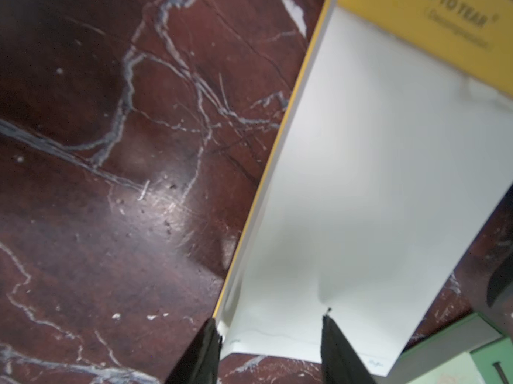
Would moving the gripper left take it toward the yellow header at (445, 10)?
No
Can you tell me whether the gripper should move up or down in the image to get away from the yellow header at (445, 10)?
Down
